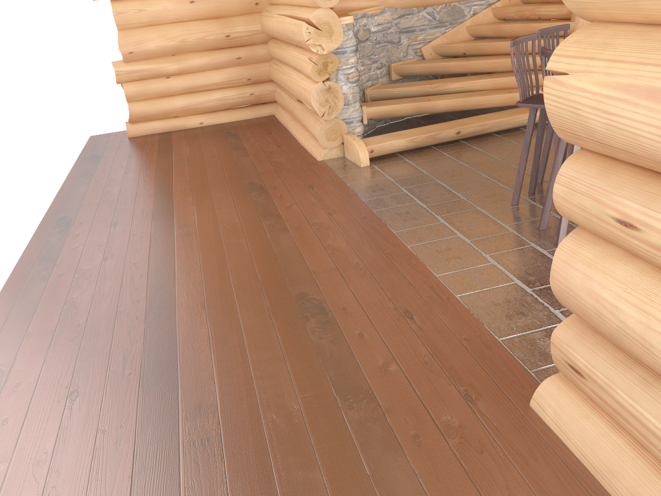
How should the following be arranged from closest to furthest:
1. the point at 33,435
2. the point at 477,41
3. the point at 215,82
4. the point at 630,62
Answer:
the point at 630,62 → the point at 33,435 → the point at 477,41 → the point at 215,82

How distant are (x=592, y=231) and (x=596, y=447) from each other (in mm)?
863

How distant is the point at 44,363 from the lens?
342 cm

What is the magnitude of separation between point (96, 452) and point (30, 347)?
1.25m

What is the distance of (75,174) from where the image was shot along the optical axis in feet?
23.9

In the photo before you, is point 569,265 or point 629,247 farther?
point 569,265

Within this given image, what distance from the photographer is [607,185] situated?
79.5 inches

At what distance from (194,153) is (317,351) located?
5.07 metres

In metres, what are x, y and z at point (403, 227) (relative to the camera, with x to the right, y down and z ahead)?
(0.59, -0.17, 4.65)

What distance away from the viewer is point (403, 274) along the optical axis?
3.93 m

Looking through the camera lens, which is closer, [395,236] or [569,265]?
[569,265]

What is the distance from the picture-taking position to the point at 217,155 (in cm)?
736

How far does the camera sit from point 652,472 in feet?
6.77

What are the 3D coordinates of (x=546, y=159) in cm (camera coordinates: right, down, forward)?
(192, -79, 509)

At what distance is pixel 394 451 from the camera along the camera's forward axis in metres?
2.48

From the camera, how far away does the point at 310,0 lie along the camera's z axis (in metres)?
6.00

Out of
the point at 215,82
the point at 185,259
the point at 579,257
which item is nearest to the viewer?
the point at 579,257

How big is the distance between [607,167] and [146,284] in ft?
10.6

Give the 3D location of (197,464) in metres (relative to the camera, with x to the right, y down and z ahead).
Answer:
(-0.59, 0.96, 2.54)

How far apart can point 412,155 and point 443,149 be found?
1.26ft

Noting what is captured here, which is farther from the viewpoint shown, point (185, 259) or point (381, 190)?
point (381, 190)

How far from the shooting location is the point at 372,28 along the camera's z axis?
7.35 m

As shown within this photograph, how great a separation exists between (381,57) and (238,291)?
4.75 meters
